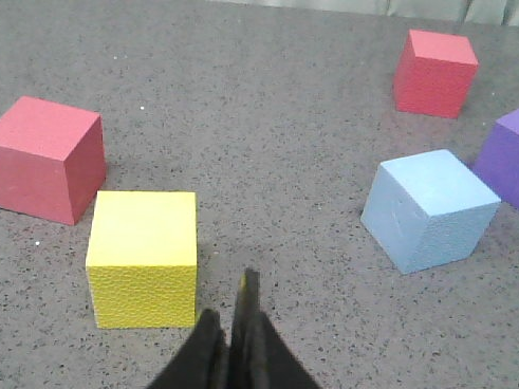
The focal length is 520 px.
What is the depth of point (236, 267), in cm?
36.5
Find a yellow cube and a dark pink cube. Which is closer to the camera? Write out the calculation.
Yellow cube: at (140, 261), depth ≈ 28.2 cm
Dark pink cube: at (43, 148), depth ≈ 34.4 cm
Compare the depths: 28.2 < 34.4
Answer: yellow cube
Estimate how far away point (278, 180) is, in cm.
43.9
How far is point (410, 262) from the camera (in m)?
0.364
